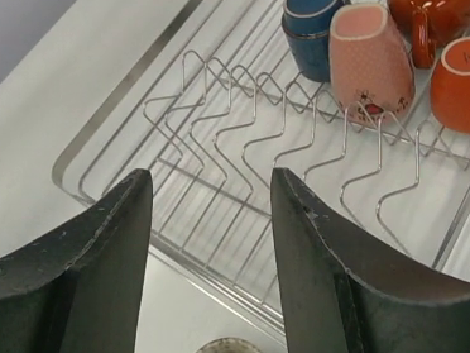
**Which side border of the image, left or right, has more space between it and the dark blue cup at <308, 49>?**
left

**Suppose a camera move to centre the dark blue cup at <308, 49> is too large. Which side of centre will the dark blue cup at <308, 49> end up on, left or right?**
left

